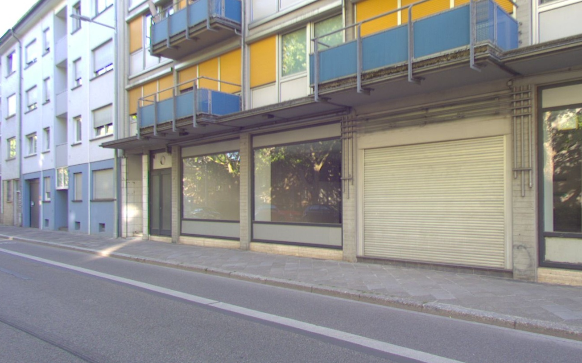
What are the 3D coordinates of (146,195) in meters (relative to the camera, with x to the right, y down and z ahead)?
(-5.47, 0.54, 17.63)

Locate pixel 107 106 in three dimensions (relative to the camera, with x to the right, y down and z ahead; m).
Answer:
(-8.05, -3.23, 20.62)

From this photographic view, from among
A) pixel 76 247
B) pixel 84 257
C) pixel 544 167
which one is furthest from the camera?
pixel 76 247

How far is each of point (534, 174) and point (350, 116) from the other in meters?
4.30

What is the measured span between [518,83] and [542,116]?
720 millimetres

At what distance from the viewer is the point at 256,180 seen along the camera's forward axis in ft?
43.8

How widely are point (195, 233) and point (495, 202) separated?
1028 cm

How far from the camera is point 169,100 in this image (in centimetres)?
1371

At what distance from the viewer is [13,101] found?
3258 centimetres

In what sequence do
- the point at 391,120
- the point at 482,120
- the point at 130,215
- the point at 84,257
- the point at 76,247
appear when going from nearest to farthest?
the point at 482,120 → the point at 391,120 → the point at 84,257 → the point at 76,247 → the point at 130,215

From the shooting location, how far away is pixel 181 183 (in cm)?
1610

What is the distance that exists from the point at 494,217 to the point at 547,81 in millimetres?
2477

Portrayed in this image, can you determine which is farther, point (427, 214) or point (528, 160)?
point (427, 214)

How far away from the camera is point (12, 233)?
26.1 metres

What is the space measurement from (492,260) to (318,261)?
4222 millimetres

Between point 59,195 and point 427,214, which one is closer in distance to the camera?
point 427,214

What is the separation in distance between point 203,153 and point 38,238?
475 inches

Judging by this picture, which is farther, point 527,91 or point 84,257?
point 84,257

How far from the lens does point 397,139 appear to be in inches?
377

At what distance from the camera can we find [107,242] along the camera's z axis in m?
18.1

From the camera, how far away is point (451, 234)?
8.58m

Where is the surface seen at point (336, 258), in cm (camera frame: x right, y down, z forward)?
(113, 183, 1071)

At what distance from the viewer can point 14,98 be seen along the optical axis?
32.4 m
